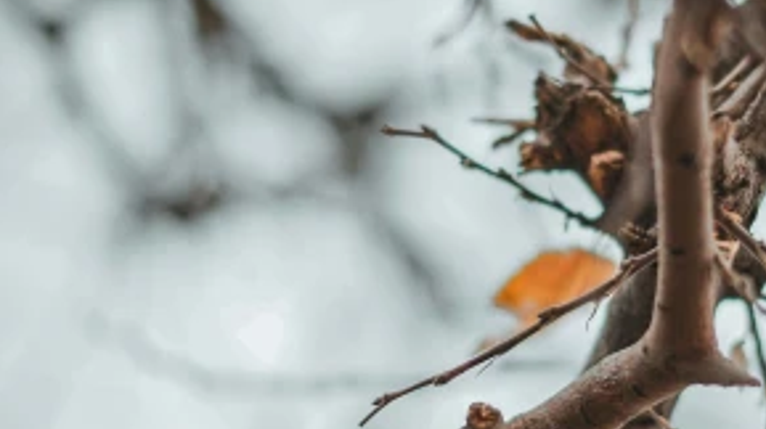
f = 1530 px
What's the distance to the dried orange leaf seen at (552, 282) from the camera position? 573 millimetres, roughly.
